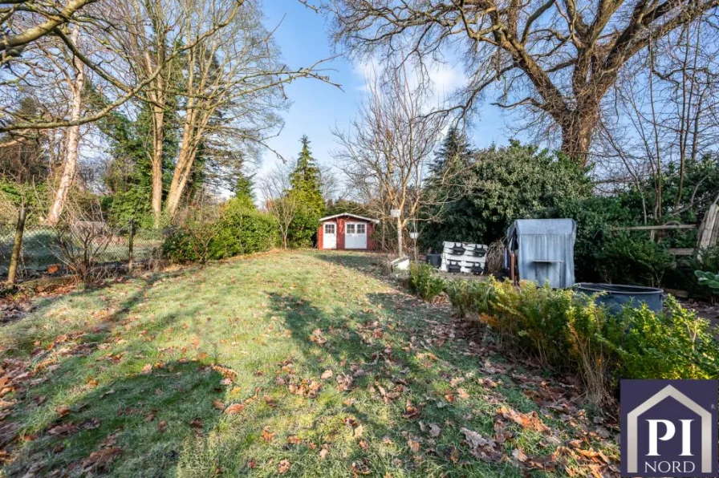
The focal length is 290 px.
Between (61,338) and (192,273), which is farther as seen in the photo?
(192,273)

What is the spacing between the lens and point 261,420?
2.30 meters

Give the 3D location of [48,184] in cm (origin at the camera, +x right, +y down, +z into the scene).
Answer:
(-692, -122, 636)

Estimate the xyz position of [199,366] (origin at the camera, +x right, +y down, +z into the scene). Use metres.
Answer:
(-1.73, 1.37, 3.08)

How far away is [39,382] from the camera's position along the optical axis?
263 centimetres

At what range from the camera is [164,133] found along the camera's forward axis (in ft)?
49.7

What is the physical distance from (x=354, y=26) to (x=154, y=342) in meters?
11.6

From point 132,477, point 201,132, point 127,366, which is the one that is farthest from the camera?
point 201,132

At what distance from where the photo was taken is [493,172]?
10531mm

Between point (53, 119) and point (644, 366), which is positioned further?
point (53, 119)

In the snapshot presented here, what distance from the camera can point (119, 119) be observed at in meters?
14.9

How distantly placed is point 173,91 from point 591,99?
12.4 metres

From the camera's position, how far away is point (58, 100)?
6215 millimetres

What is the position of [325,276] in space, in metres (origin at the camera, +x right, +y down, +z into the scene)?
(-1.05, 1.15, 8.77)

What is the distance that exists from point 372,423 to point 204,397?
1.52 metres

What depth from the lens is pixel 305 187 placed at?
28.6m

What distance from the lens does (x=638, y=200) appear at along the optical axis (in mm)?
8328

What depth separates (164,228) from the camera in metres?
8.50

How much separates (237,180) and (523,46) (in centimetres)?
2034

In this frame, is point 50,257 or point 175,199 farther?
point 175,199

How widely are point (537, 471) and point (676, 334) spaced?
1.44 meters

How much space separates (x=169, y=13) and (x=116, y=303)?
6.67 meters

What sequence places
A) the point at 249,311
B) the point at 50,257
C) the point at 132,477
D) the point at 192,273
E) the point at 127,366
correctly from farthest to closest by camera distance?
the point at 192,273 → the point at 50,257 → the point at 249,311 → the point at 127,366 → the point at 132,477
